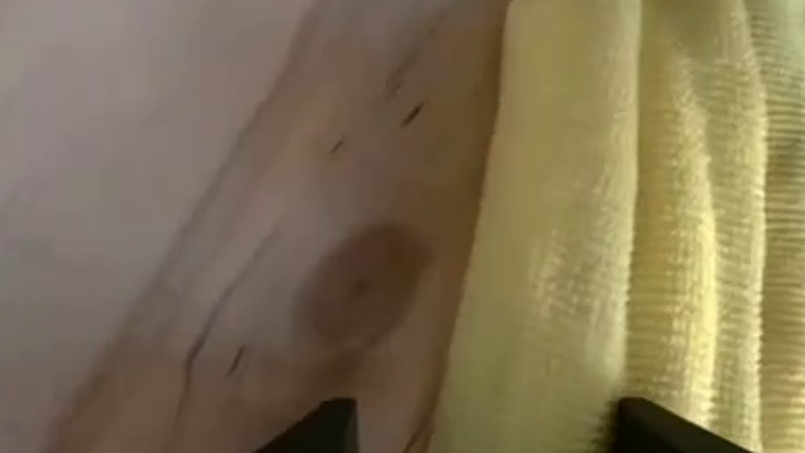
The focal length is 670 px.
How much farther forward along the approach axis is the yellow towel at pixel (x=735, y=260) than the fingertips? (Unit: mm) A rough figure will do.
-> 19 millimetres.
in gripper frame, up/down to the yellow towel at pixel (x=735, y=260)?
a. down by 22 millimetres
b. up by 22 millimetres
-> b
Does the yellow towel at pixel (x=735, y=260) lie left or right of the jaws?
a. right
b. left
-> a
